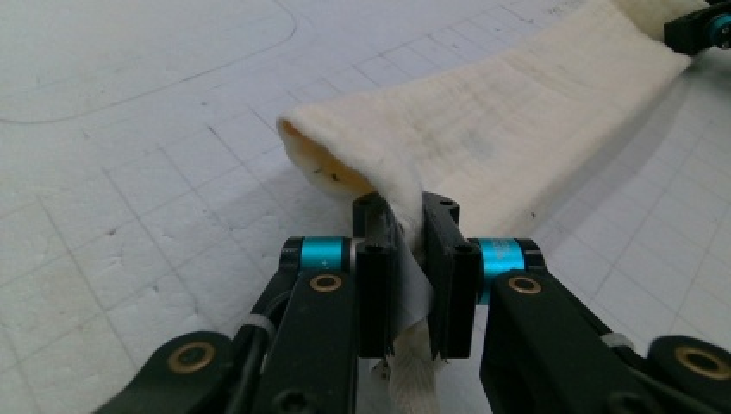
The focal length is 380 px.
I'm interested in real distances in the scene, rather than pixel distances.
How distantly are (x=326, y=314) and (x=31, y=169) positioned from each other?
0.129 m

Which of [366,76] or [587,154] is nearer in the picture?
[587,154]

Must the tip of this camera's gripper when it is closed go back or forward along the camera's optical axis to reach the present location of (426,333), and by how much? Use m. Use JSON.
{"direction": "back", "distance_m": 0.024}

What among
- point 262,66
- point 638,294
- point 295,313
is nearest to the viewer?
point 295,313

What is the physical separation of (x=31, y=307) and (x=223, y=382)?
83mm

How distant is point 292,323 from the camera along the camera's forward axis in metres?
0.061

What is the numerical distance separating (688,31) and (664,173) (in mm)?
110

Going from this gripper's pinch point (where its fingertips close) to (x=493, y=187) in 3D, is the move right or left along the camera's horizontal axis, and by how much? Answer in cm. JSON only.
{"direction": "right", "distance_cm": 3.8}

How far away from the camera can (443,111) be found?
0.530 ft

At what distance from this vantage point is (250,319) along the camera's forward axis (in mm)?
68

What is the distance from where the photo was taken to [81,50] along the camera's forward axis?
166mm

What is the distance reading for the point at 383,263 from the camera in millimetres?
77

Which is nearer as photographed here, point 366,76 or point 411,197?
point 411,197

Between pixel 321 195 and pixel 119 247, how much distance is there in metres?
0.064

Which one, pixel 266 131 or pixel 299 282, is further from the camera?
pixel 266 131

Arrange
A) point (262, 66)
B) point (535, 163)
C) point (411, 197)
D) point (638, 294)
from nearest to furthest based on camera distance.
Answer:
point (411, 197) < point (638, 294) < point (535, 163) < point (262, 66)

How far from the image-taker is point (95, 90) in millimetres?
153

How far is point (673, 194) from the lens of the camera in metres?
0.167

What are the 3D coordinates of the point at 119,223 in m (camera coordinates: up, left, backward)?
(-0.005, 0.079, -0.120)

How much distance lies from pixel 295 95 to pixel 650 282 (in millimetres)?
160

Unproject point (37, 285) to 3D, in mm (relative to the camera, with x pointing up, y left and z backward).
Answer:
(-22, 93, -105)

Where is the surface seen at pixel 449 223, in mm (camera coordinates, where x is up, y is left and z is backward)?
(-4, -20, -90)

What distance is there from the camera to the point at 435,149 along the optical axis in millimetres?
149

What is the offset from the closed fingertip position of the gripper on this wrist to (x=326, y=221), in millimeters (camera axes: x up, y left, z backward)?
(3, 22, -4)

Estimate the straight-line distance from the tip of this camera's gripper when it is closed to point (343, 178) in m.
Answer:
0.023

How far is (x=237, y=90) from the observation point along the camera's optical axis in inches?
6.51

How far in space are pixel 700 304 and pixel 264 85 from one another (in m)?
0.193
